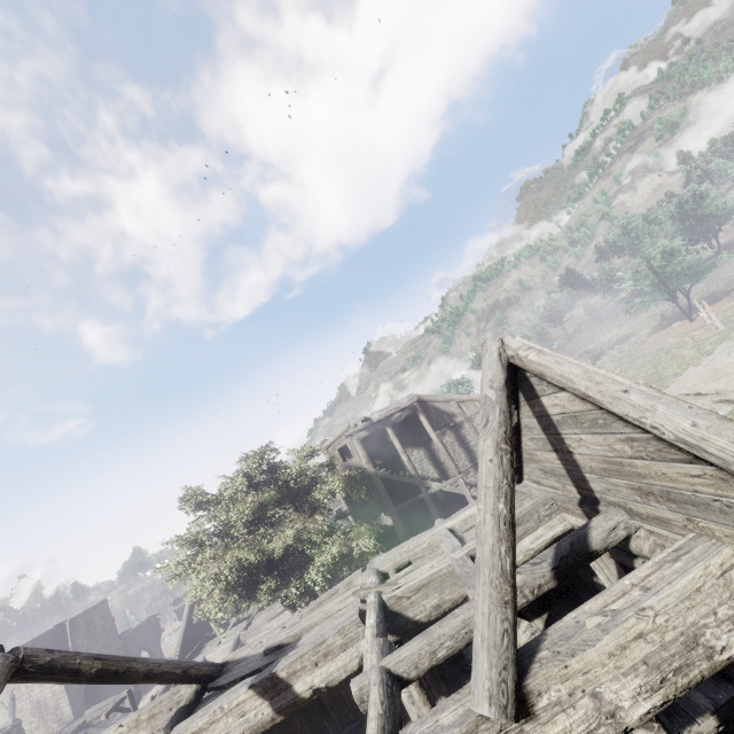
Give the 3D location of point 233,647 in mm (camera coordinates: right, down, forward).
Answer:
(-7799, 16368, 21422)

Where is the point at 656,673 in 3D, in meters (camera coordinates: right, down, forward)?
(2.82, 2.99, 3.58)

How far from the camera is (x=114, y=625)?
39312mm

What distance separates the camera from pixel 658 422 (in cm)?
369

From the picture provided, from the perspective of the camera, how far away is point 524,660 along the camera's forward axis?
12.9 ft

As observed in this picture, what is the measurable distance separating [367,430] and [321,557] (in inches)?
379

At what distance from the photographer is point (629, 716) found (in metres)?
3.50

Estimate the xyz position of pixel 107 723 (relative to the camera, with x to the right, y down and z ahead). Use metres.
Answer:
(-18.03, 24.71, 25.47)

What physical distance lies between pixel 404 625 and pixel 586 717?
4.41 m

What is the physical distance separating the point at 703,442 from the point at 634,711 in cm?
266

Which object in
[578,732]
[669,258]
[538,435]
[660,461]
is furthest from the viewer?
[669,258]

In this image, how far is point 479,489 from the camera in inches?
188

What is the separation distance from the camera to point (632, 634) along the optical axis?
3723mm

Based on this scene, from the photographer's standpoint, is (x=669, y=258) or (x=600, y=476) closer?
(x=600, y=476)

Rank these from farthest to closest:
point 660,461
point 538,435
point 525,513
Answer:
point 525,513 → point 538,435 → point 660,461

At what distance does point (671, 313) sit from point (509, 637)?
2562 inches

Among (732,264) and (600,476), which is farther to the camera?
(732,264)

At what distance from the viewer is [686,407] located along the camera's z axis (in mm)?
3572

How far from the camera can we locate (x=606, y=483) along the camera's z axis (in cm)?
559

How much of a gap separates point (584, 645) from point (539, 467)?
4443mm

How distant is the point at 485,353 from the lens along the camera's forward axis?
6.06 m

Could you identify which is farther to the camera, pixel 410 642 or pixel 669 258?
pixel 669 258

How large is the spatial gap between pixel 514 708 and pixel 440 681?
7603 millimetres
